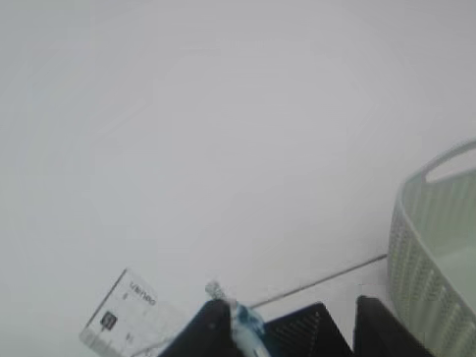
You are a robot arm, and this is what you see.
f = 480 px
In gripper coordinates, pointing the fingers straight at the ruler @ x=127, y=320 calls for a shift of 5.8 cm left and 2.6 cm down.
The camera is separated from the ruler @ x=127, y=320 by 17.1 cm.
